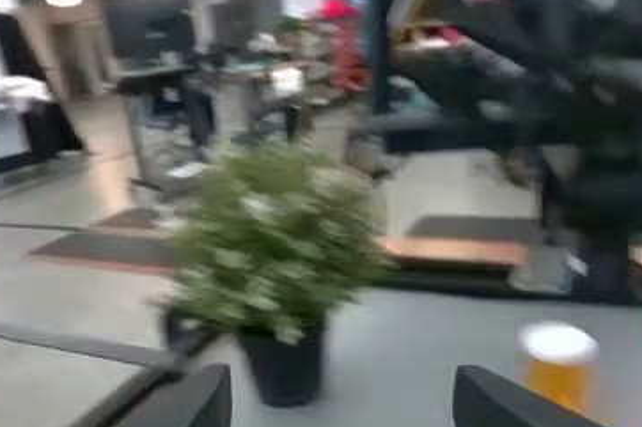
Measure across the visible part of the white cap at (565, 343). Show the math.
Physical span ≈ 5.1 cm
Opposite edges: (520, 343), (596, 343)
Apparent span = 596 - 520 = 76 px
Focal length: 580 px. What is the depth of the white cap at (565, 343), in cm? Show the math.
Depth = focal length · physical span / apparent span = 580 · 5.1 / 76 = 38.9 cm
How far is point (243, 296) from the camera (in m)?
0.395
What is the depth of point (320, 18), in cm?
477.8
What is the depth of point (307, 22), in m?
4.706
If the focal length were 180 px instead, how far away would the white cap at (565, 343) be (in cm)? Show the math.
Depth = focal length · physical span / apparent span = 180 · 5.1 / 76 = 12.1 cm
